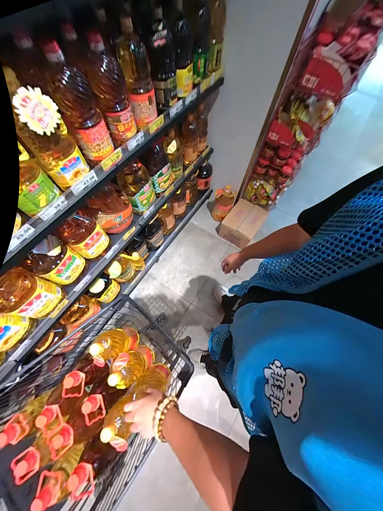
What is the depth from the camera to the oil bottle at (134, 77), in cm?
62.5
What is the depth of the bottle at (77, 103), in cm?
54.5
